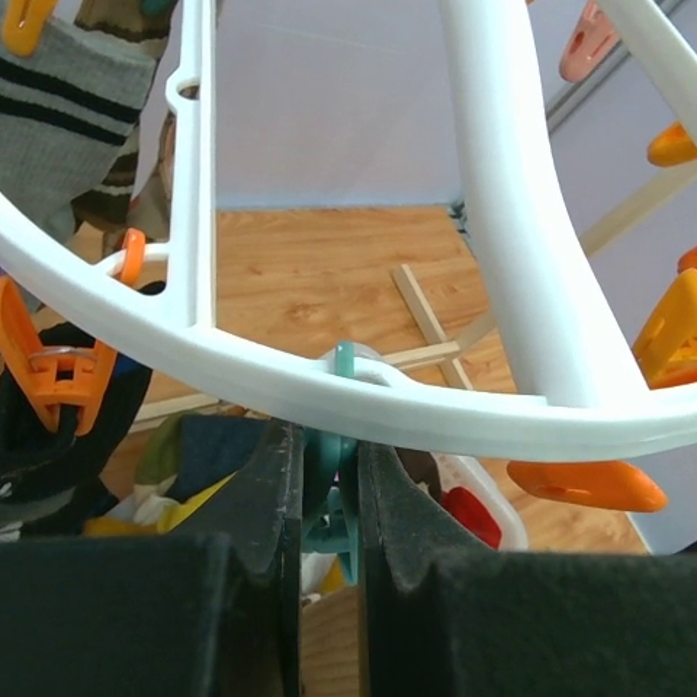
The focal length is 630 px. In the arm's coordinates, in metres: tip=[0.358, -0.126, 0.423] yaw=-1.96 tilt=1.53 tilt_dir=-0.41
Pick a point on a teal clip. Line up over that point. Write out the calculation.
Teal clip: pixel (343, 363)
Going straight down, the gripper lands at: (68, 687)
Gap right in the image ≈ -0.015 m (as if seen from straight overhead; perspective puts the point's pixel right of the landing spot)
Gap up in the image ≈ -0.007 m (as if seen from straight overhead; perspective puts the point's pixel above the landing spot)
Image right, in the arm's axes = (cos(yaw), sin(yaw)) = (cos(-1.96), sin(-1.96)) = (-0.379, -0.925)
Image up, in the arm's axes = (-sin(yaw), cos(yaw)) = (0.925, -0.379)
Move = gap right × image right + gap up × image up = -0.015 × (-0.379, -0.925) + (-0.007) × (0.925, -0.379) = (-0.001, 0.017) m
Goal = tip + move = (0.358, -0.126) + (-0.001, 0.017) = (0.357, -0.109) m
Length of the move = √((-0.001)² + 0.017²) = 0.017 m
Lined up to begin with (within 0.02 m)? 0.017 < 0.02, so yes
